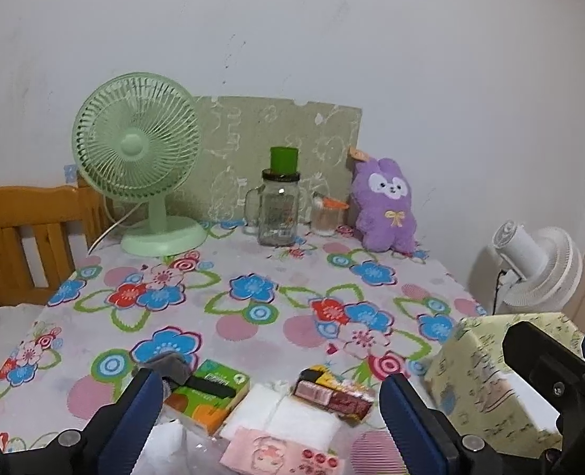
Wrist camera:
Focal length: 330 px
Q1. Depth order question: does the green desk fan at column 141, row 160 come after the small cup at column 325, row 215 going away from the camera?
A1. no

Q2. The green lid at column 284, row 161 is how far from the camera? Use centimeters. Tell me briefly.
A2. Roughly 57.7 cm.

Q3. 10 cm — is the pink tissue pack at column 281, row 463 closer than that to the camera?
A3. no

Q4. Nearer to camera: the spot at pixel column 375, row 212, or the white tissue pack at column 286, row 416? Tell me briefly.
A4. The white tissue pack at column 286, row 416, I think.

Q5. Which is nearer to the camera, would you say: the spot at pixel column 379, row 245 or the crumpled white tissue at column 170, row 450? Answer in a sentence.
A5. The crumpled white tissue at column 170, row 450 is closer.

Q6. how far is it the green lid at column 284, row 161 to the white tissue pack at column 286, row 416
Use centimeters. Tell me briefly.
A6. Roughly 43.6 cm in a straight line.

